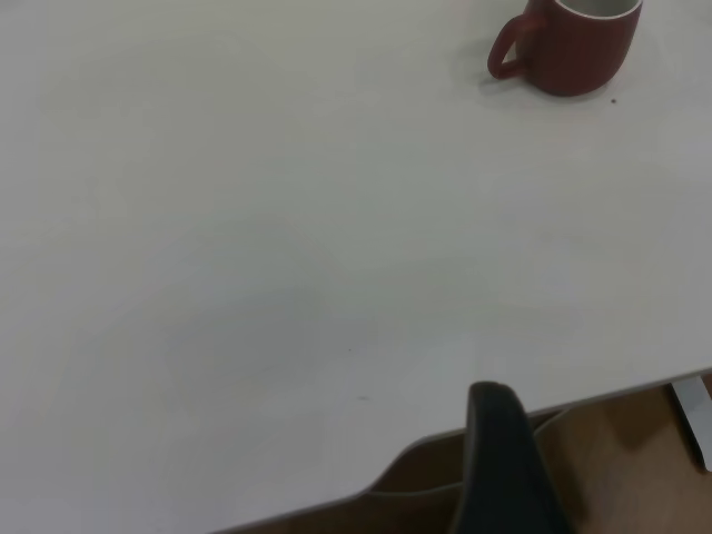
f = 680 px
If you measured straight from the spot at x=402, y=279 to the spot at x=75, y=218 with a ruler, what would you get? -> 9.8 in
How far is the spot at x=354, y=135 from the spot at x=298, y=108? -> 2.1 in
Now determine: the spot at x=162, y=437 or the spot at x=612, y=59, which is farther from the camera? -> the spot at x=612, y=59
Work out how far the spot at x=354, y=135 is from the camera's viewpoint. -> 22.2 in
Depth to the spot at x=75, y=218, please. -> 20.3 in
